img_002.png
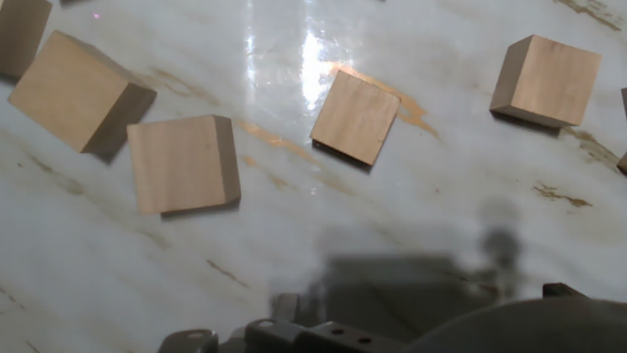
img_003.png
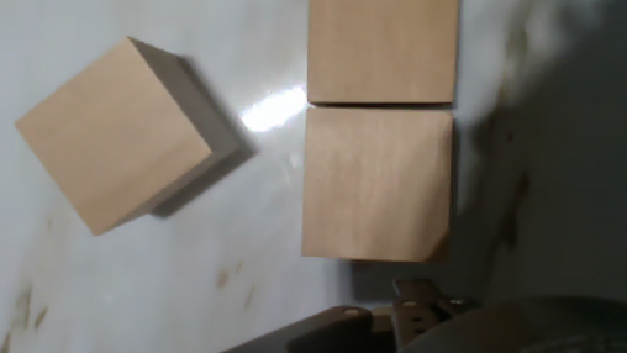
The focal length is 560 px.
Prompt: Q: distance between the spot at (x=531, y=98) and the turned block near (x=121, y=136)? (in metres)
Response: Around 0.189 metres.

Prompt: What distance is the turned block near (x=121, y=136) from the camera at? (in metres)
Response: Around 0.227 metres.

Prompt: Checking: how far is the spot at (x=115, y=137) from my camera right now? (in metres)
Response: Around 0.227 metres.

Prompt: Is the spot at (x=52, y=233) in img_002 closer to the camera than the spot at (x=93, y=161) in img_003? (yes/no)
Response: No.

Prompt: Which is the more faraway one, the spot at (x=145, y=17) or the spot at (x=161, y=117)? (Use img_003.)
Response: The spot at (x=145, y=17).

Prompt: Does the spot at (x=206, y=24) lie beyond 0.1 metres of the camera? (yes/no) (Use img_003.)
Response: Yes.

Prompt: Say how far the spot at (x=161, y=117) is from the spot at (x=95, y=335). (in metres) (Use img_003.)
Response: Around 0.138 metres.

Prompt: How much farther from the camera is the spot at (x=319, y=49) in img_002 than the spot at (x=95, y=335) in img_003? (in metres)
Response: 0.128 metres.

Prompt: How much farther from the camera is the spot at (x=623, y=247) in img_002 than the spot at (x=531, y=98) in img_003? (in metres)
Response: 0.160 metres.

